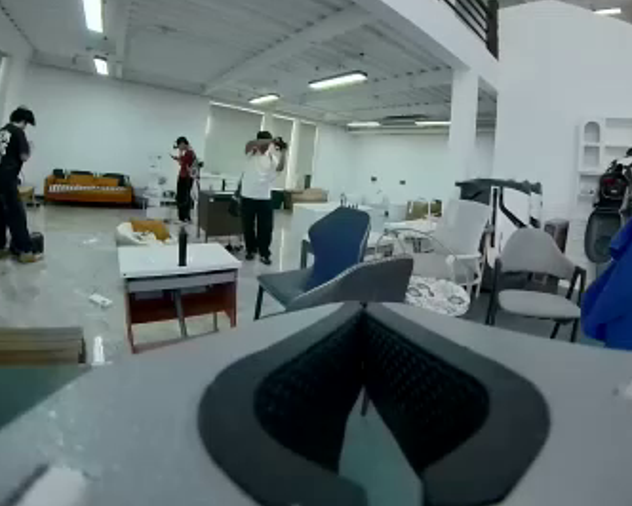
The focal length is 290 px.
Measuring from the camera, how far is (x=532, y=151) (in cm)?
284.7

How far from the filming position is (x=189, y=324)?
84.90 inches

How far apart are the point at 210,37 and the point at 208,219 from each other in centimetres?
256.4

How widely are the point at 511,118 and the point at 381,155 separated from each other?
3.58 meters

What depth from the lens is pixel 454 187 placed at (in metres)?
2.85

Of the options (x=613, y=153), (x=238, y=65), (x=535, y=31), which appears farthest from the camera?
(x=238, y=65)

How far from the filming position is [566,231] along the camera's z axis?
243.7cm

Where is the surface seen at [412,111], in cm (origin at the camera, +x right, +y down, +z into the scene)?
(198.0, -286.9, 519.0)

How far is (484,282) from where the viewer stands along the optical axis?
100.28 inches

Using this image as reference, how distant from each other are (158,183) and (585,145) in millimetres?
6617

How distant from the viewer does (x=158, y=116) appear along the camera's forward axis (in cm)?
538.5

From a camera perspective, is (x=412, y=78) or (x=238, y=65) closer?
(x=412, y=78)

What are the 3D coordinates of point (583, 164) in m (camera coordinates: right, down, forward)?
(3.013, -0.800, 2.339)

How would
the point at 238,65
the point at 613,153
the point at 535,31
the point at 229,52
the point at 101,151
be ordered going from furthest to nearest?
the point at 101,151
the point at 238,65
the point at 229,52
the point at 535,31
the point at 613,153

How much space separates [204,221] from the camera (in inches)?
166.40

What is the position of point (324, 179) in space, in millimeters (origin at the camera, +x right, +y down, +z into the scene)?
(175, -1625, 6319)

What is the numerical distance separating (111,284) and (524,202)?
3923 mm

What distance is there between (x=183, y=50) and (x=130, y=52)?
1103mm

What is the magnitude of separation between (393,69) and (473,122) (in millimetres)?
1614

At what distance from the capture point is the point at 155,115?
533.7 cm

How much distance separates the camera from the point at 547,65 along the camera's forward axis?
2.43m

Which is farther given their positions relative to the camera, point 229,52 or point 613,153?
point 229,52

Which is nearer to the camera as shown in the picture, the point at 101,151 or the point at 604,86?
the point at 604,86
